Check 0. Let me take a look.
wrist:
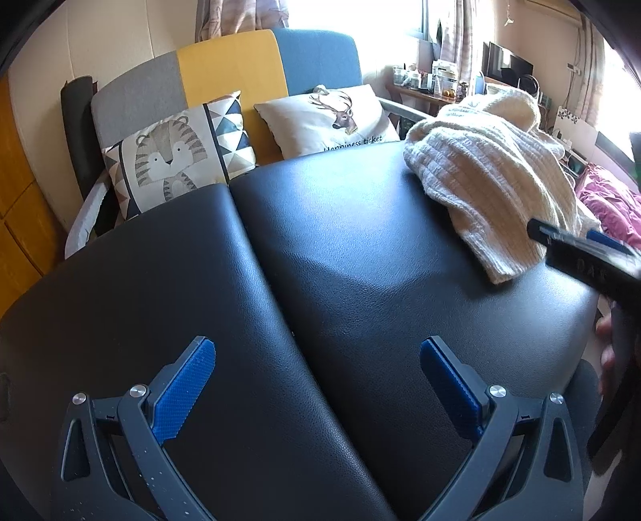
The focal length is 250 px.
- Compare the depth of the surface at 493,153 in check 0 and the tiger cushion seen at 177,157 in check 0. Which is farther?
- That's the tiger cushion seen at 177,157 in check 0.
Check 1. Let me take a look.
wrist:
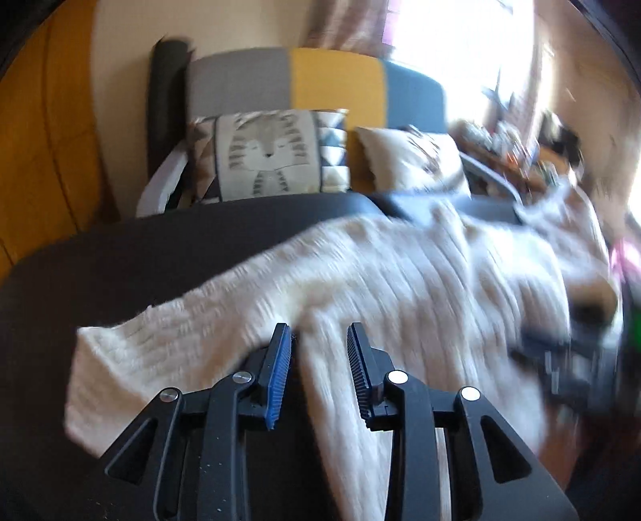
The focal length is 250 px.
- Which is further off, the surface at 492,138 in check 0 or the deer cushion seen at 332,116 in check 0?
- The deer cushion seen at 332,116 in check 0 is deeper.
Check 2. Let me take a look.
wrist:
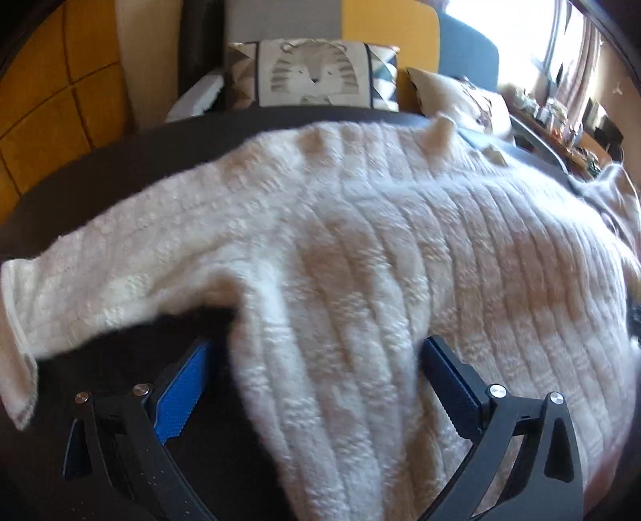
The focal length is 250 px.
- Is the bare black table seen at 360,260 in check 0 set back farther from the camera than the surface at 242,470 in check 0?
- yes
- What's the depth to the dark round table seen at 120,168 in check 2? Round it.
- The depth is 21 cm.
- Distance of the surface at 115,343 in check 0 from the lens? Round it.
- I'd estimate 20 cm.
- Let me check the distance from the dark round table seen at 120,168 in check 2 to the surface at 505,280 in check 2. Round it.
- 37 cm
